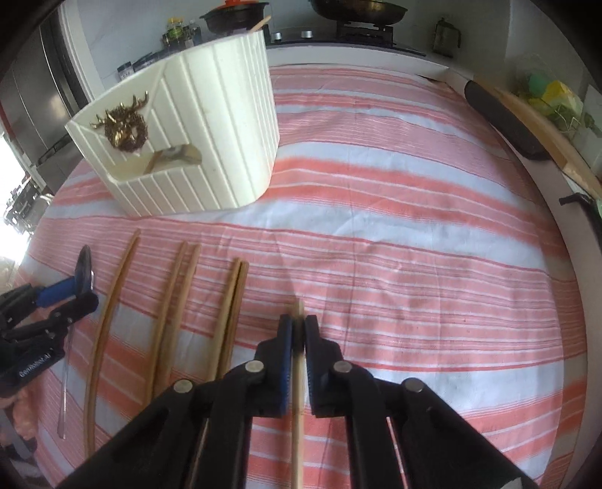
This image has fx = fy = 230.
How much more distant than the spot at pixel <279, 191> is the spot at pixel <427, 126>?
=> 4.4 cm
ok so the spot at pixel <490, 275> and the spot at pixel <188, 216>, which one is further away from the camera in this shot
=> The spot at pixel <188, 216>
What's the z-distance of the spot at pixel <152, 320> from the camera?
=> 13.4 cm
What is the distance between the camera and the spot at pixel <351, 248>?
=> 14.8 cm
